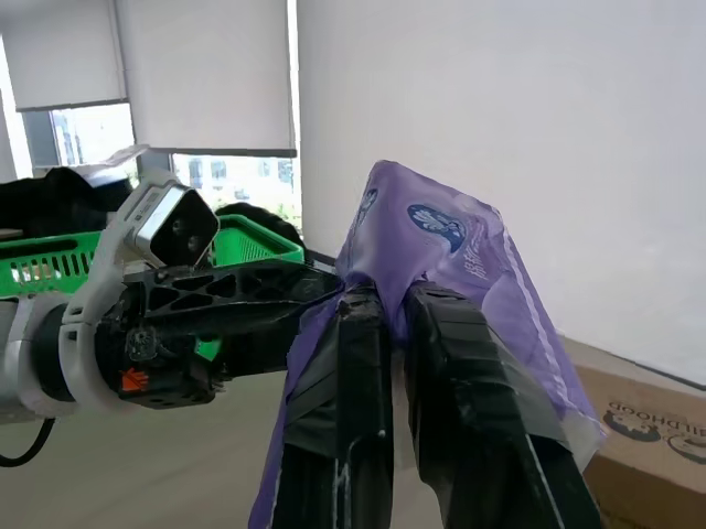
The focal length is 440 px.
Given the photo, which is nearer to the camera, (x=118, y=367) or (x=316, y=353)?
(x=316, y=353)

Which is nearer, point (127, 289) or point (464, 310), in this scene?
point (464, 310)

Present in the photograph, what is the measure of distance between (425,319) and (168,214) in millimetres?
151

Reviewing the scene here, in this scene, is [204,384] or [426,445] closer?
[426,445]

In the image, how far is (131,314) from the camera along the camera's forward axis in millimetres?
165

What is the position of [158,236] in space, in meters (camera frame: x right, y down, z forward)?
(-0.081, -0.012, 0.185)

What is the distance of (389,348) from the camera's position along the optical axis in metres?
0.077

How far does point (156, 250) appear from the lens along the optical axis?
0.185 m

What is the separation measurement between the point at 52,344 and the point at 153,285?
0.059 m

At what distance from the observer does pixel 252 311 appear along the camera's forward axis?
143 mm

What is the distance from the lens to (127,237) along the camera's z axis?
185 mm

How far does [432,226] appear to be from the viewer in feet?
0.429

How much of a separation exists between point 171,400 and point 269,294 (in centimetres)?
6.2

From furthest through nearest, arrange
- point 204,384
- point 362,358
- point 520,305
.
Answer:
point 204,384 > point 520,305 > point 362,358

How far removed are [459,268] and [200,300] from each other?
0.089 m

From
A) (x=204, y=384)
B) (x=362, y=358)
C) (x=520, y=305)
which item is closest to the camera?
(x=362, y=358)

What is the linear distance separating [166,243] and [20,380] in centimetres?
8.0

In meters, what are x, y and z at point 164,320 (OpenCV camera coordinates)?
(-0.064, 0.019, 0.152)

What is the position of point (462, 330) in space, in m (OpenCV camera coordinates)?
(0.018, 0.010, 0.070)

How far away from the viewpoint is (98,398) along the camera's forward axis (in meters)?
0.171

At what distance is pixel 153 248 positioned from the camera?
0.183 m

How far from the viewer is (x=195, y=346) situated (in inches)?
6.19
